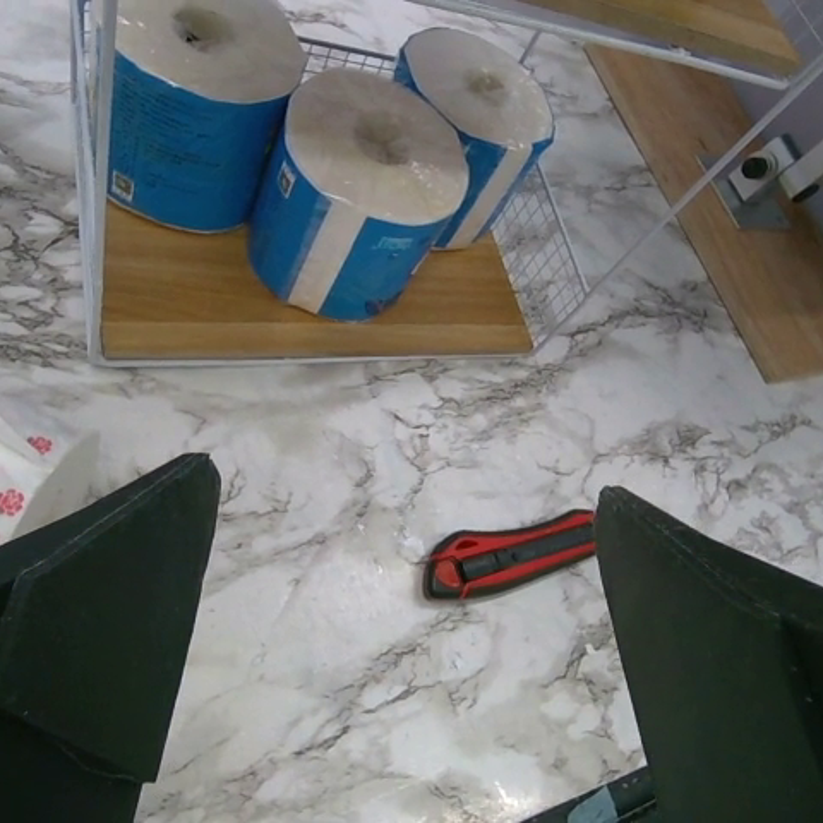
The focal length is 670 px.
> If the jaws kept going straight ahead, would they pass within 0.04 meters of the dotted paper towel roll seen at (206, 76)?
no
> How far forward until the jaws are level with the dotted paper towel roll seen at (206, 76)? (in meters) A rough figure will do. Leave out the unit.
0.27
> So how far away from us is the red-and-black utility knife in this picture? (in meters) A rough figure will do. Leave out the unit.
0.39
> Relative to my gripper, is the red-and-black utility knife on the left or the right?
right
